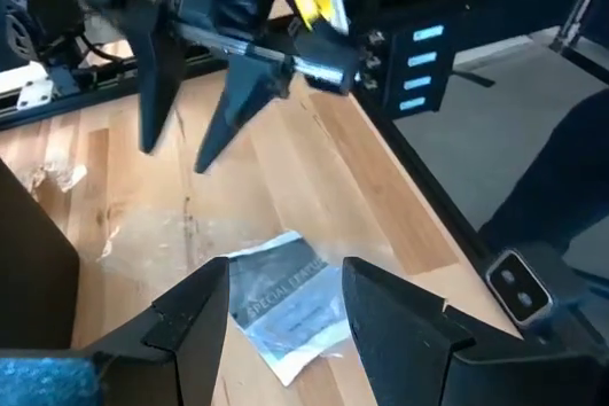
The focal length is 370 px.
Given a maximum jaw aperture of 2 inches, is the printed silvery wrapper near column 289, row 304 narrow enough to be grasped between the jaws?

No.

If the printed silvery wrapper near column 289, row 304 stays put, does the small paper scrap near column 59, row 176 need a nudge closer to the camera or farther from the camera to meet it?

closer

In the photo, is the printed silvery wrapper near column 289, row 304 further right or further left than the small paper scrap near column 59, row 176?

right

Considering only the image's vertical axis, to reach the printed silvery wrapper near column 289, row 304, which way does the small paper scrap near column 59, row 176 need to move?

down

